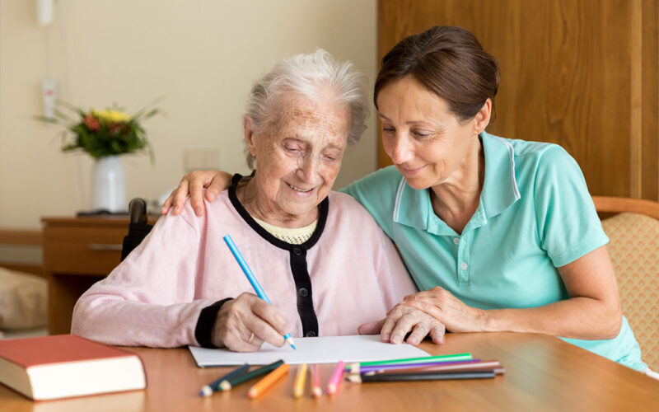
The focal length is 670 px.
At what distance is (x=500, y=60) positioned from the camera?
2211mm

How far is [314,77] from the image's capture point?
1407mm

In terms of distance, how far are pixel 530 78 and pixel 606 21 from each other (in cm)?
27

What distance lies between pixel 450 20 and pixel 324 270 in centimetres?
121

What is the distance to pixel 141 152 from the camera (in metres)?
3.30

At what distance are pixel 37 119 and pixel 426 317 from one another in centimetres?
306

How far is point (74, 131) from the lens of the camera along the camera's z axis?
115 inches

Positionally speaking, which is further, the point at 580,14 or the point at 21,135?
the point at 21,135

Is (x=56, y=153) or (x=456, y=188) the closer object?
(x=456, y=188)

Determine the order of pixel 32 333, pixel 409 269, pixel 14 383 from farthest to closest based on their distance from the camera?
1. pixel 32 333
2. pixel 409 269
3. pixel 14 383

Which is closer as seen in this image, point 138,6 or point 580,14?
point 580,14

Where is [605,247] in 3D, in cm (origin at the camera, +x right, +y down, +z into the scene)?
(54, 8, 133)

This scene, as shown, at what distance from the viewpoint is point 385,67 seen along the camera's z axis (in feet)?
4.47

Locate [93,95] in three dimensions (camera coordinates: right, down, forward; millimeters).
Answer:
(-1203, -565, 3438)

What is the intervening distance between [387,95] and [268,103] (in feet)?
0.84

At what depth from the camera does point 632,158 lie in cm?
199

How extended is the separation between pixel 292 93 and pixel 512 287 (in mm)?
604

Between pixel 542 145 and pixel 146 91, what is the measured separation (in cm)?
234

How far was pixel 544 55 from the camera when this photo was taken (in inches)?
83.0

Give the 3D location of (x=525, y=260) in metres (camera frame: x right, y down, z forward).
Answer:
(0.40, 0.11, 1.37)

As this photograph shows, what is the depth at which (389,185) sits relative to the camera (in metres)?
1.61

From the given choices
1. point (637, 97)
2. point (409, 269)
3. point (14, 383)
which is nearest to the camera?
point (14, 383)

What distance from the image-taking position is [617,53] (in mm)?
1977
